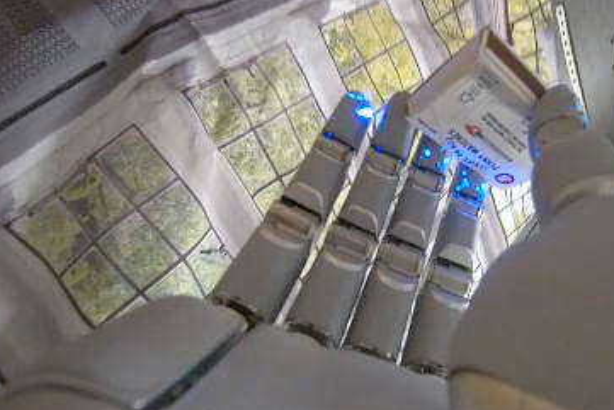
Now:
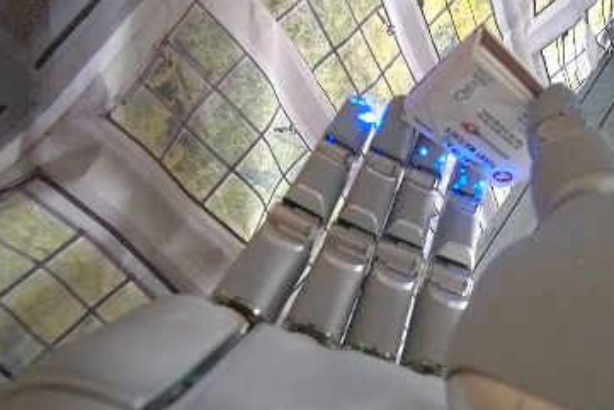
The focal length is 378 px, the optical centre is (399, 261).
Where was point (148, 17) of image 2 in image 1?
[79, 134]
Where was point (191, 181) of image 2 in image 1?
[89, 302]
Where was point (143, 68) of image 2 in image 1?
[61, 182]
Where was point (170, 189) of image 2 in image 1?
[64, 309]
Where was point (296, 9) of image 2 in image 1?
[242, 139]
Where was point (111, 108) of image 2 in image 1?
[13, 217]
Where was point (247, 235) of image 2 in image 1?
hidden
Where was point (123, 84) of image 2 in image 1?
[33, 195]
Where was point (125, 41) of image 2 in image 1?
[46, 154]
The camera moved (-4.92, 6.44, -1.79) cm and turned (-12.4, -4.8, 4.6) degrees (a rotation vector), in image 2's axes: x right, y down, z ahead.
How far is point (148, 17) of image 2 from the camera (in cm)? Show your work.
In image 1: (79, 134)
Lens distortion: small, but non-square pixels can throw off triangulation
Depth ≈ 43.4 cm
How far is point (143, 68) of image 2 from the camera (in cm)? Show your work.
In image 1: (61, 182)
Lens distortion: small, but non-square pixels can throw off triangulation
Depth ≈ 44.6 cm
